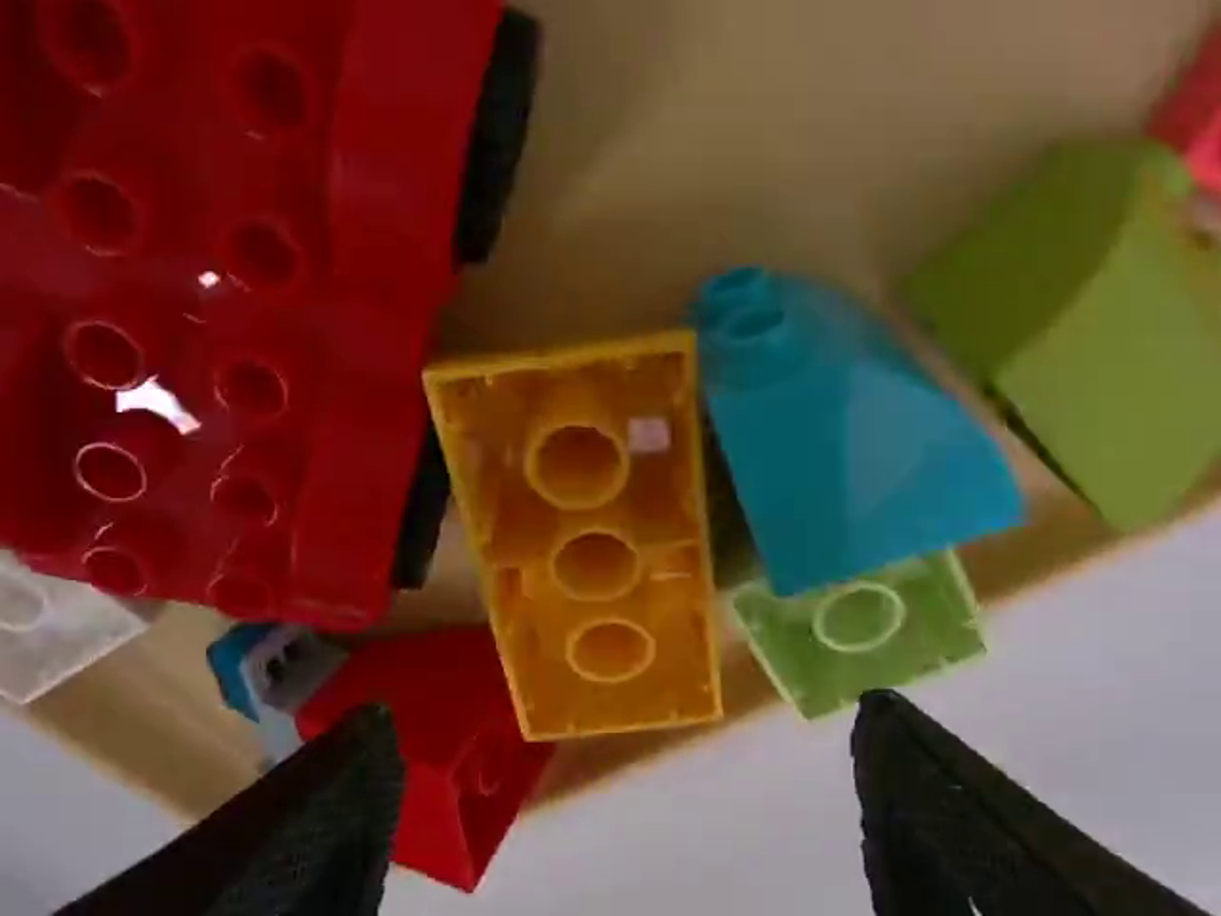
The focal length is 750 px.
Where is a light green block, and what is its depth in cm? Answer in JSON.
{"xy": [859, 630], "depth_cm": 11.3}
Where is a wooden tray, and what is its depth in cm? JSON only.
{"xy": [725, 172], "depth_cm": 10.1}
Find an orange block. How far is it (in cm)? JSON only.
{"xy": [596, 554], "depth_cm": 10.7}
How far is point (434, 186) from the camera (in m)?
0.073
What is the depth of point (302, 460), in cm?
9.4
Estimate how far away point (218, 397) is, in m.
0.087
